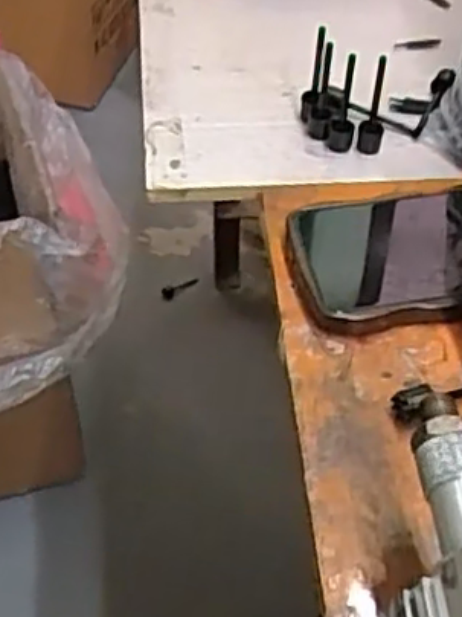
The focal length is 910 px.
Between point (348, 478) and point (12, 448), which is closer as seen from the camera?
point (348, 478)

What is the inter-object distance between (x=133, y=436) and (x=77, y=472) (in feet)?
0.301

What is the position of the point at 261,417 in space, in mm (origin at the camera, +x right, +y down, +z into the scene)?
(40, 143, 1224)

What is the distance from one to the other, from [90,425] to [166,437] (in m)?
0.113

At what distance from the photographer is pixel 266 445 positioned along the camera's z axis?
1185 mm

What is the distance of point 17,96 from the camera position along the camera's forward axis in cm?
97.9

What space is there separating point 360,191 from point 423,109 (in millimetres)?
94

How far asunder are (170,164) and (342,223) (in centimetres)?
15.5

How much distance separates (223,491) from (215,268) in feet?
1.234

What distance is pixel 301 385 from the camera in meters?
0.421

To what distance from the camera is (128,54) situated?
1606 millimetres

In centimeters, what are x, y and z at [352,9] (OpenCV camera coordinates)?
(8.8, -21.5, 64.0)

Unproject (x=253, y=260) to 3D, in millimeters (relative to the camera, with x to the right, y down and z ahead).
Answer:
(37, -77, 1461)

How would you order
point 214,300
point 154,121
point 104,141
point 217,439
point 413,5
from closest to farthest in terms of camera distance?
point 154,121
point 413,5
point 217,439
point 214,300
point 104,141

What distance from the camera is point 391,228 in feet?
2.036

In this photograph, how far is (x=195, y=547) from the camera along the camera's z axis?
1.122m

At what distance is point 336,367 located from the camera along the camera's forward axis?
16.84 inches

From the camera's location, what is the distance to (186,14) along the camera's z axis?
2.037ft

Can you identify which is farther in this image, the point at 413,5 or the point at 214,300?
the point at 214,300

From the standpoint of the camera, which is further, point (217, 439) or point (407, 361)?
point (217, 439)

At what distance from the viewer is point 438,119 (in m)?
0.537

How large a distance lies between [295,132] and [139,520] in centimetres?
72.8

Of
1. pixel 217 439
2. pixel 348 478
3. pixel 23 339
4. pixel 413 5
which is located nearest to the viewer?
pixel 348 478
